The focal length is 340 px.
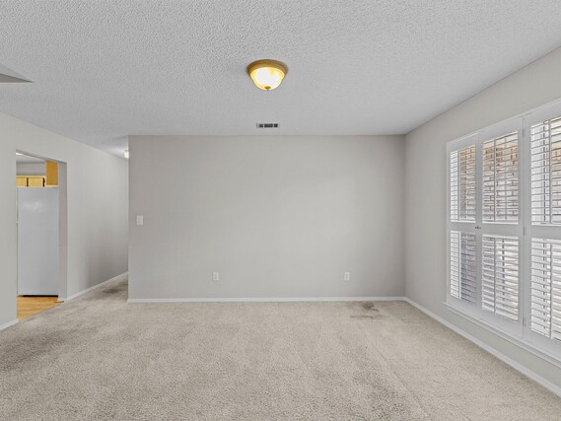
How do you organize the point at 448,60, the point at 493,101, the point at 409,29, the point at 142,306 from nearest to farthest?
the point at 409,29 → the point at 448,60 → the point at 493,101 → the point at 142,306

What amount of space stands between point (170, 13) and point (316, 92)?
165 cm

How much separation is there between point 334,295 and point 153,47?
4.04m

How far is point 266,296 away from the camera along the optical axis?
5.04 meters

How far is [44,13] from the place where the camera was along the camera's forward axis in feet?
6.21

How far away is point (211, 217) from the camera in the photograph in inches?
197

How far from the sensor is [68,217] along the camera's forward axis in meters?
5.01

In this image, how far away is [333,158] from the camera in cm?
510

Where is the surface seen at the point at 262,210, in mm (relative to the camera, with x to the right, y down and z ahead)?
(-271, 1, 5052)

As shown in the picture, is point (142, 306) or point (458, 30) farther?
point (142, 306)

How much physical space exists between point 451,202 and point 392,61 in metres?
1.91

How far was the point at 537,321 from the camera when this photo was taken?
2.63m

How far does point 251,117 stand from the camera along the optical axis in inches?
162

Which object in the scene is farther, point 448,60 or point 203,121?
point 203,121

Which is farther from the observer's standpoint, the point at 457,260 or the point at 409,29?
the point at 457,260

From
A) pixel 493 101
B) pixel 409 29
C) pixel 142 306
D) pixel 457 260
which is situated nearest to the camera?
pixel 409 29

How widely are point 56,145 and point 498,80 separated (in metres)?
5.40

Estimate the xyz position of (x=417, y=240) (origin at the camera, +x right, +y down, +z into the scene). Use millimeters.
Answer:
(1882, 408, 4707)

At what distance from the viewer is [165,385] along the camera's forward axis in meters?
2.52

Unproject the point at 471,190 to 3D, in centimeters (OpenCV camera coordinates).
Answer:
(193, -20, 348)

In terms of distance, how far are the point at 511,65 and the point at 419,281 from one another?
285cm

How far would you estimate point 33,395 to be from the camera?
7.69 ft

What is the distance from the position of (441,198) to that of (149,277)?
411 centimetres
